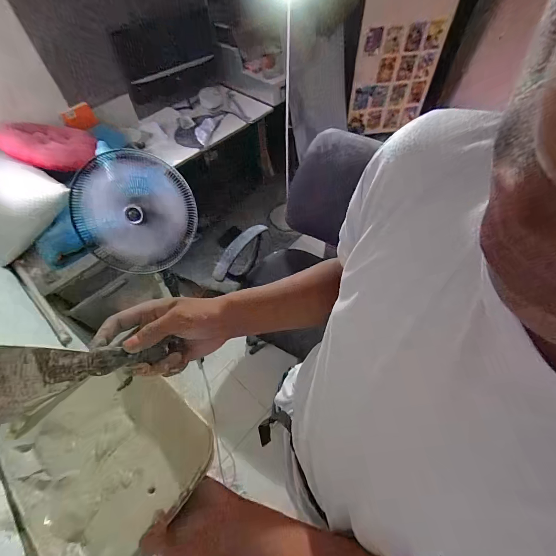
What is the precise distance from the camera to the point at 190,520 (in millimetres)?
312

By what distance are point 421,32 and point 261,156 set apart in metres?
1.14

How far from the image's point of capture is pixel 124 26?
115.3cm

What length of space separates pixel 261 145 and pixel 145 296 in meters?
1.07

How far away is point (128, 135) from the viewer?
1454 mm

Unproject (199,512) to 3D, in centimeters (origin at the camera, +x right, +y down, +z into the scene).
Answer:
(-8.4, 25.1, 32.2)

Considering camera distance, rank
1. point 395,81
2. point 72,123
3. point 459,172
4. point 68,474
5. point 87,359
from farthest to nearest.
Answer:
point 395,81, point 72,123, point 68,474, point 87,359, point 459,172

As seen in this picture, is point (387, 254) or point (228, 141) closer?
point (387, 254)

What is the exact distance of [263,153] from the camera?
5.913ft

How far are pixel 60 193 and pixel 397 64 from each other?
6.427 feet

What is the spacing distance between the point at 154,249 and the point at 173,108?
91.8cm

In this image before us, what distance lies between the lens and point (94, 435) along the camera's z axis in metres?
0.41

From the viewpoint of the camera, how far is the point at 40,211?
1128mm

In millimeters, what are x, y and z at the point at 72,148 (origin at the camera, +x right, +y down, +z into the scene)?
(-877, -553, 1259)

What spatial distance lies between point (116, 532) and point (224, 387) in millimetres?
1070

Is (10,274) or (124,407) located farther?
(10,274)

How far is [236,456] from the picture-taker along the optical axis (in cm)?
125.6

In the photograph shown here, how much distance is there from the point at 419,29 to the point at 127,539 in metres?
2.39

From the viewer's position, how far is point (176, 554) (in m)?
0.29

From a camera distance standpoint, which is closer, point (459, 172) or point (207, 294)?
point (459, 172)

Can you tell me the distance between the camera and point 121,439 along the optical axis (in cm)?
40.8

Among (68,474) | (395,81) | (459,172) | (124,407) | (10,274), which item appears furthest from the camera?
(395,81)

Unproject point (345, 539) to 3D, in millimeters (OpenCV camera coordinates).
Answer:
(73, 284, 328)
